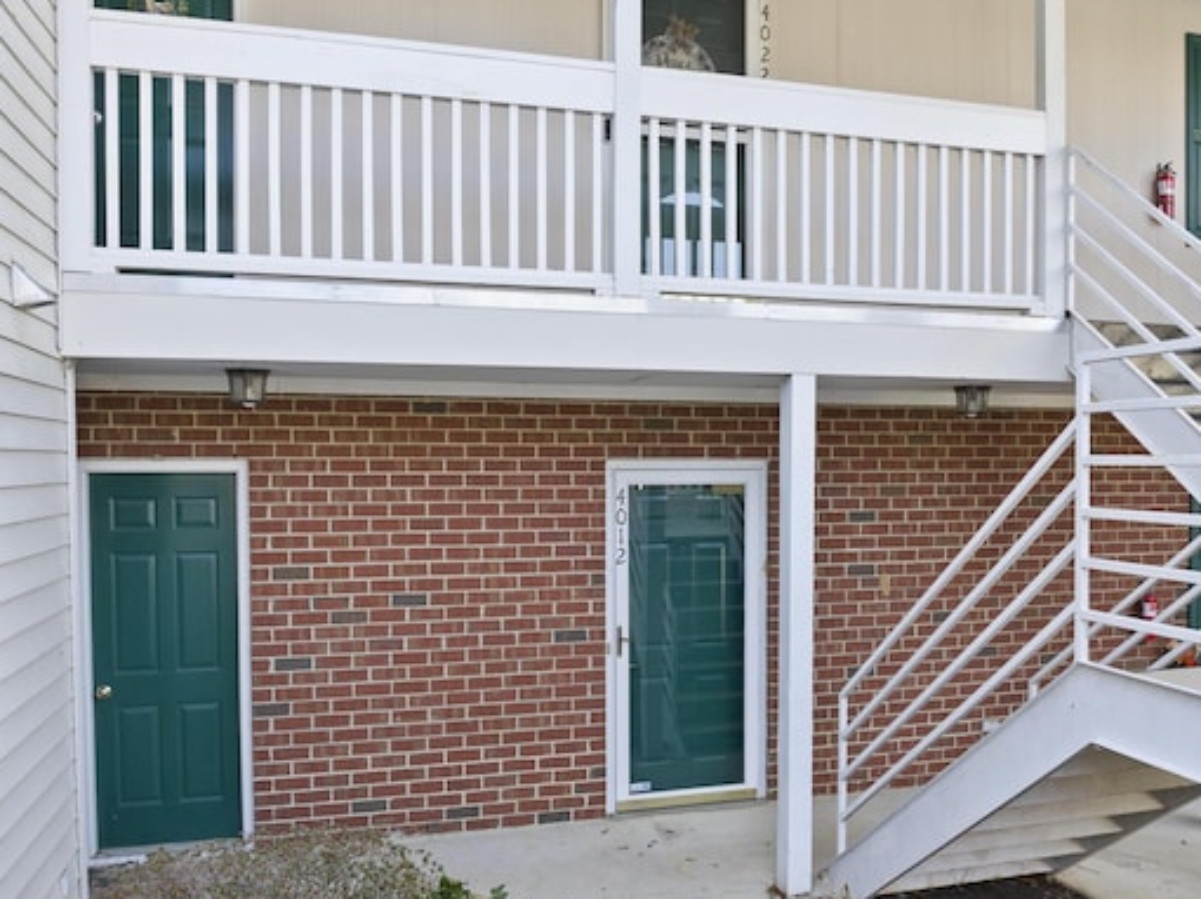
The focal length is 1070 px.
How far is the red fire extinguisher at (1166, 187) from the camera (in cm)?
705.5
